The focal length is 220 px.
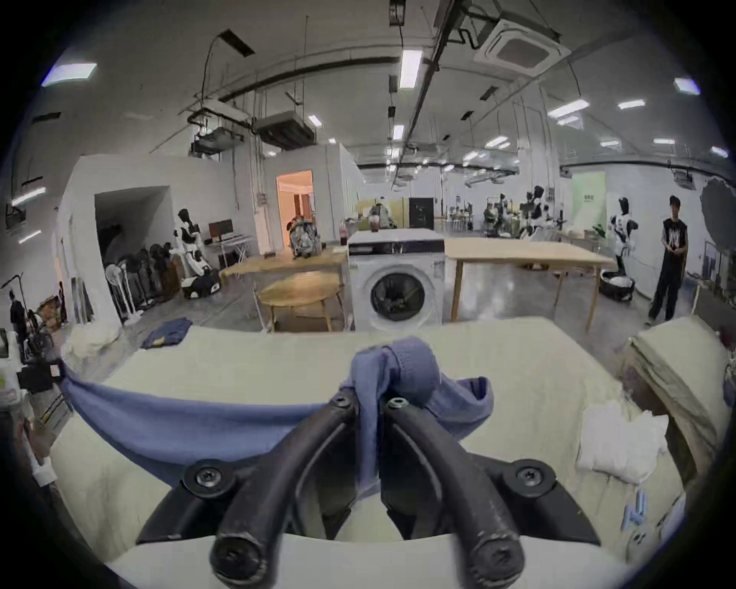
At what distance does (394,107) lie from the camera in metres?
5.872

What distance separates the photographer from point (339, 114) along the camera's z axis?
6.087 metres

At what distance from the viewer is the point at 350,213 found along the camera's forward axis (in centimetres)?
659.3

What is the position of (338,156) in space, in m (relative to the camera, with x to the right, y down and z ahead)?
(-0.819, -3.868, 5.292)

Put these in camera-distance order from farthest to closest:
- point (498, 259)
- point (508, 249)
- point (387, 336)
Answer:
1. point (508, 249)
2. point (498, 259)
3. point (387, 336)

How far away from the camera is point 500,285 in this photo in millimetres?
2835

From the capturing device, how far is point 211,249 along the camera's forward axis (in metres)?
4.506

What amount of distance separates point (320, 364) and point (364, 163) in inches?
324.85

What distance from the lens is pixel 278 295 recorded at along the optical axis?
5.561 feet

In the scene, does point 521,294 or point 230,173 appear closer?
point 521,294

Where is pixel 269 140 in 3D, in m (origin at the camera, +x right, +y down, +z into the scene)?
(-2.468, -3.849, 4.207)

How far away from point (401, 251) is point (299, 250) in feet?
2.412

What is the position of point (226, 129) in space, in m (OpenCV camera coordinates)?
(-3.445, -4.032, 3.525)

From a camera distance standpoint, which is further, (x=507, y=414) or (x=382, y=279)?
(x=382, y=279)

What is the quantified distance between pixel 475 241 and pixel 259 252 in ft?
18.444

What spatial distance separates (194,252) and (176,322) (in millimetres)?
2940

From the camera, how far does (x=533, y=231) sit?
313.3cm

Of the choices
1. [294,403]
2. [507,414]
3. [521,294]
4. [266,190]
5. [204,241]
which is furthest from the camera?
[266,190]

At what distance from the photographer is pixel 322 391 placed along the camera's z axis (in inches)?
21.91

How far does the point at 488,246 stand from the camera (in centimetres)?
148.1

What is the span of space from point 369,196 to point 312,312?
642.6 cm

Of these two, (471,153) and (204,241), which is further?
(471,153)

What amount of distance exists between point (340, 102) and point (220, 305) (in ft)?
25.520
